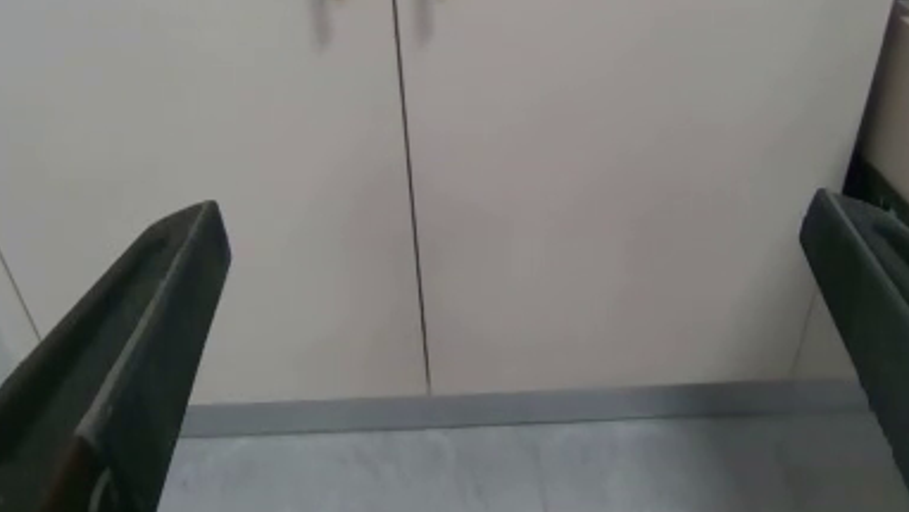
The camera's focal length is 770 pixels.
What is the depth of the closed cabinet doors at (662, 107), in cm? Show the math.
True size ≈ 40.0 cm
Edge pixels: (405, 107), (860, 107)
Size in the image = 860 − 405 = 455 px
Distance = focal length × true size / size in the image = 770 × 40.0 / 455 = 67.7 cm
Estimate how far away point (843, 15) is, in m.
0.63
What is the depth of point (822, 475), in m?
0.88
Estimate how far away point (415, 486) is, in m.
0.90
